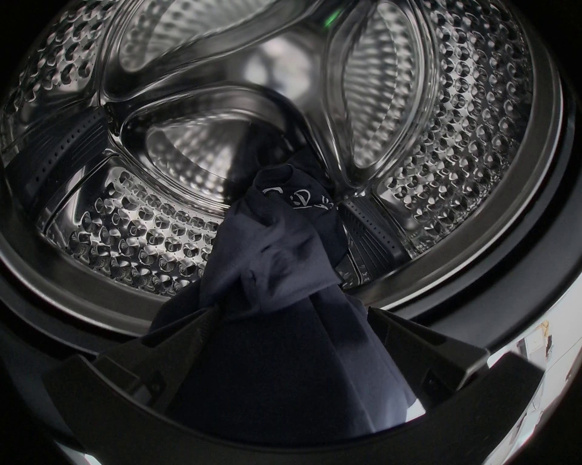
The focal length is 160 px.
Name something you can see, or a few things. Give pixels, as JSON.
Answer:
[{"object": "navy garment", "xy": [273, 255]}, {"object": "steel drum", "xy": [151, 242]}]

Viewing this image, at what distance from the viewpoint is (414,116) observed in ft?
0.62

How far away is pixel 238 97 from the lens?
14.2 cm

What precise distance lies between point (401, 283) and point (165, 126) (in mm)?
324

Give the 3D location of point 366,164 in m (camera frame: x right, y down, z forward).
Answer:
(0.145, -0.127, 0.267)

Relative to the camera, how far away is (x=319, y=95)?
150 mm

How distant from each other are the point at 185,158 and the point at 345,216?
28.2 cm

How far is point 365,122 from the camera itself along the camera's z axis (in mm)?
202

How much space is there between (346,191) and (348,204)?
0.106 ft

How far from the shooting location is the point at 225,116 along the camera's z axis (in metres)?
0.16

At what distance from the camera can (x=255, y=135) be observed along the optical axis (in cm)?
19.2

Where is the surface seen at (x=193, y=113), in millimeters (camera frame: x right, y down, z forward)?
(-120, -146, 147)

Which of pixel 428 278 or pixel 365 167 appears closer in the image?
pixel 428 278

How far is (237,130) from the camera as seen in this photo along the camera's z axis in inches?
7.06

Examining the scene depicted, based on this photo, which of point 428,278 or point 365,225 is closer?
point 428,278

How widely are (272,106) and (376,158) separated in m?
0.21

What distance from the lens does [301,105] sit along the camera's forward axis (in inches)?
6.32

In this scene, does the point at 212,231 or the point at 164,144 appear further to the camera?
the point at 212,231
